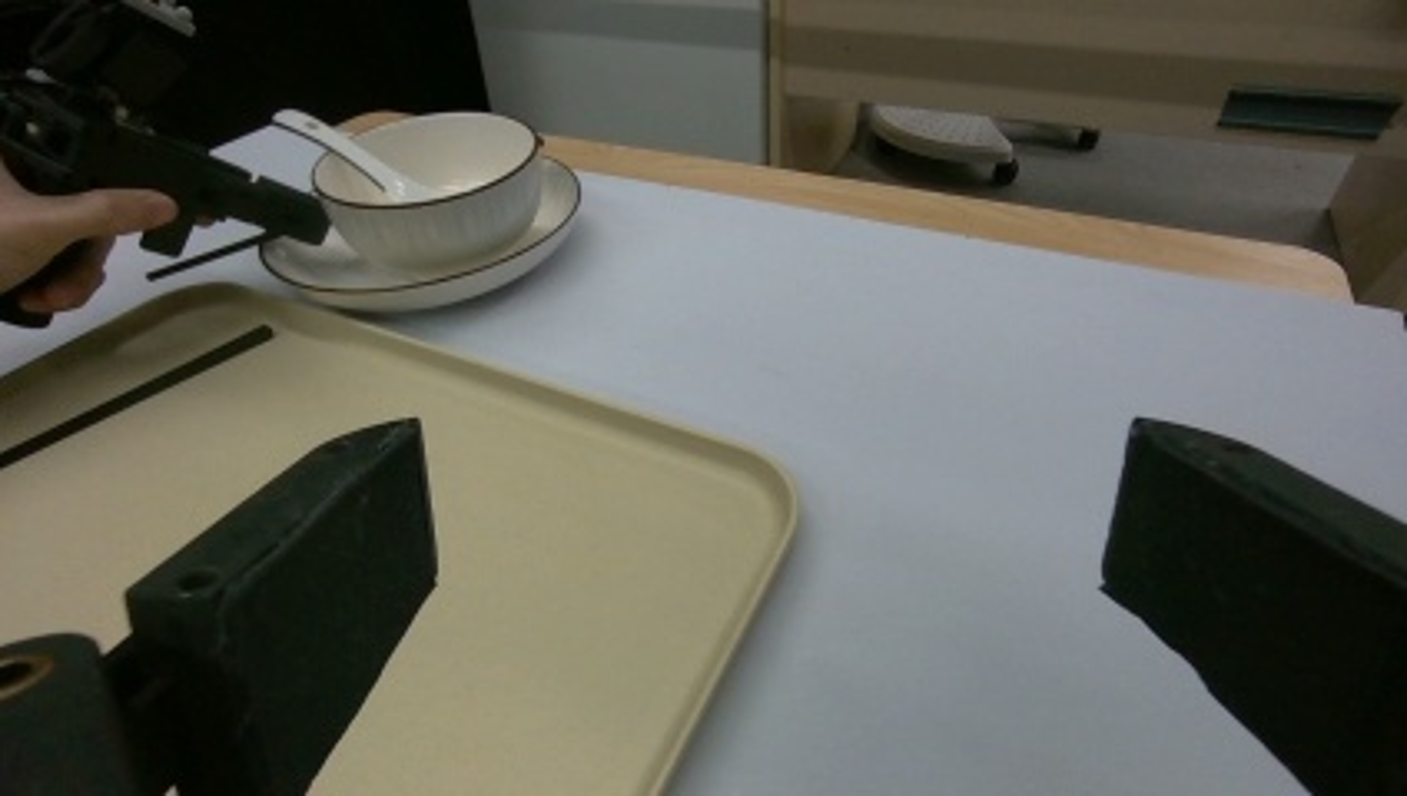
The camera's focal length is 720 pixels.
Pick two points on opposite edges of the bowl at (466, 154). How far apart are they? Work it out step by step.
Physical size ≈ 10.5 cm
Opposite edges: (332, 224), (540, 155)
Size in pixels = √((540 − 332)² + (224 − 155)²) = 219 px
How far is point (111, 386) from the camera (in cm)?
34.7
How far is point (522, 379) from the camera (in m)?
0.316
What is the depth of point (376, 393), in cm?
33.1
